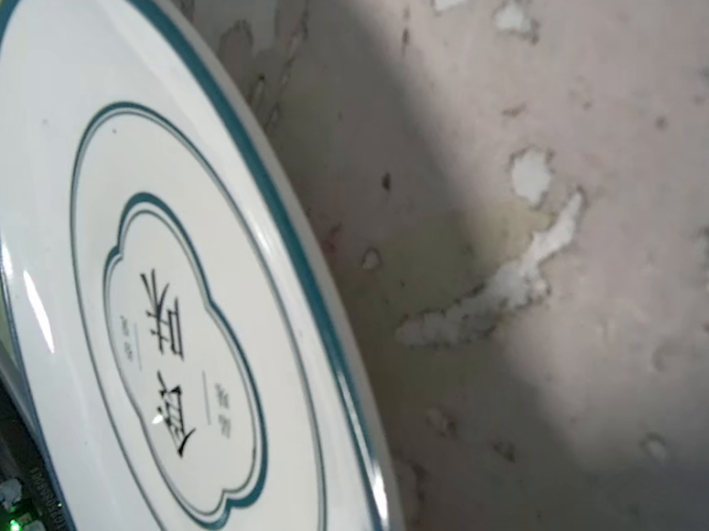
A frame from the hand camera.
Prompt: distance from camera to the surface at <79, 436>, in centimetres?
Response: Around 20.3 centimetres.

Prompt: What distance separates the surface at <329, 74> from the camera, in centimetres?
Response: 9.8 centimetres from the camera.

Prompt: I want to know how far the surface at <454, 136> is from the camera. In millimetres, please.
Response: 83 millimetres from the camera.

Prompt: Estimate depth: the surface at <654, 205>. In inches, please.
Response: I'd say 2.6 inches.

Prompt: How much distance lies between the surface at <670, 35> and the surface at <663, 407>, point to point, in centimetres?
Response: 3.9 centimetres

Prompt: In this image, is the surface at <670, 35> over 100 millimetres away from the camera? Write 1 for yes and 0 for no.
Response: 0

